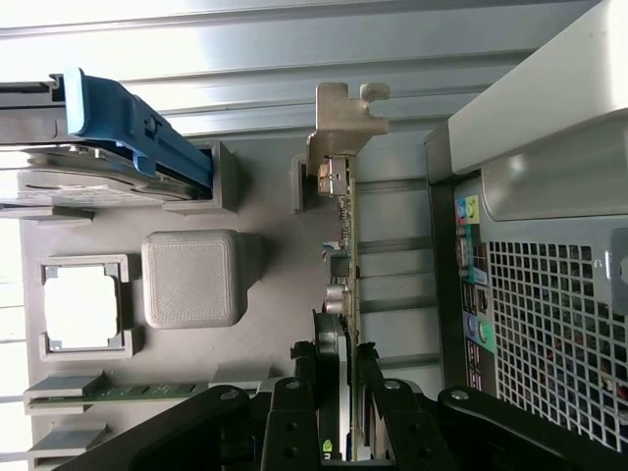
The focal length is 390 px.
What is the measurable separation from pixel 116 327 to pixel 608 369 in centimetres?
24.6

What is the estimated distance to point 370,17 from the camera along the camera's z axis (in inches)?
9.98

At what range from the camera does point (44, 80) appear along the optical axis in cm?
10.2

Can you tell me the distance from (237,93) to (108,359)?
0.624 ft

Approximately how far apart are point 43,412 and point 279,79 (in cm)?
25.3

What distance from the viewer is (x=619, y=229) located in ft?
0.366

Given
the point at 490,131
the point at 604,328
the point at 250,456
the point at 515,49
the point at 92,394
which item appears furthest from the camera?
the point at 515,49

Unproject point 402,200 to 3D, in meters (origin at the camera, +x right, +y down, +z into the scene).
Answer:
(0.060, -0.026, 0.258)

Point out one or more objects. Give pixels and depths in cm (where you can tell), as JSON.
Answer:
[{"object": "GPU", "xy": [349, 245]}, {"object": "case", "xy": [550, 294], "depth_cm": 15.2}]

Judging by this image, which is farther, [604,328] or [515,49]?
[515,49]

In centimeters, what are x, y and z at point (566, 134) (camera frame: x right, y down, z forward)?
(7.8, -3.2, 11.8)

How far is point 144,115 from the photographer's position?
12.1cm

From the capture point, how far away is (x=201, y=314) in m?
0.112

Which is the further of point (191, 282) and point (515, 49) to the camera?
point (515, 49)

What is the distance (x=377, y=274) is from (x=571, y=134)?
0.156 meters

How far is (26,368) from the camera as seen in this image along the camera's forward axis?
25.7 centimetres

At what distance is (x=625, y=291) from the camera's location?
111 mm

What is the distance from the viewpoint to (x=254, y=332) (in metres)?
0.254
